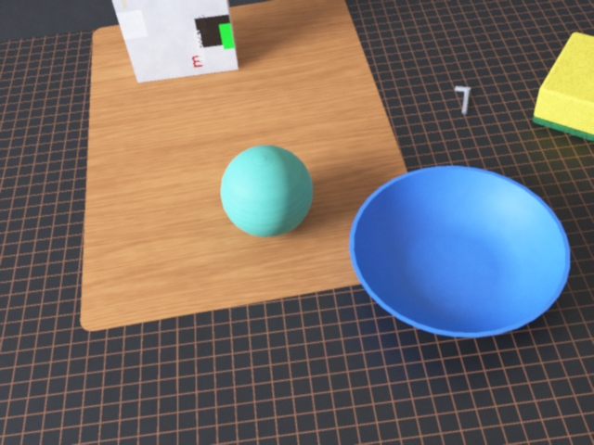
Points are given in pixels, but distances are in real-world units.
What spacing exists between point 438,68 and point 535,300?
27.6 centimetres

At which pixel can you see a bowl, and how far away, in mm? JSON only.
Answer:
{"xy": [459, 251], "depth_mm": 521}

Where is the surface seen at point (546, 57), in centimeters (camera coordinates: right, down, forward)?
(23.1, -15.3, 66.2)

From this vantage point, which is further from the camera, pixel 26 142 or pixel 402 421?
pixel 26 142

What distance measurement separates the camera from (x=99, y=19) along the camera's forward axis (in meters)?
2.325

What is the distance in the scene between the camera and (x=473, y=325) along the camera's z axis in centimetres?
47.2

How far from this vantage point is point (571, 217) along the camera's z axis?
1.769 feet

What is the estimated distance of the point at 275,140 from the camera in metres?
0.617

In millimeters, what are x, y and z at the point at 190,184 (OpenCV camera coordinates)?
(-88, -31, 591)

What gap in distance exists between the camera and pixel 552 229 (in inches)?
19.49

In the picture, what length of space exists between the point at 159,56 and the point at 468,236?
13.02 inches

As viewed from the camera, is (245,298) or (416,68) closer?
(245,298)

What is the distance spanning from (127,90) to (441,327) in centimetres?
38.3

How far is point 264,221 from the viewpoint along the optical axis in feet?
1.663

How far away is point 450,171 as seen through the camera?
0.534m

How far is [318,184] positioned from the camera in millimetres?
580

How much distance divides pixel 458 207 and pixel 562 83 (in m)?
0.146

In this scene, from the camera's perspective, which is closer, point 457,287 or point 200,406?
point 200,406
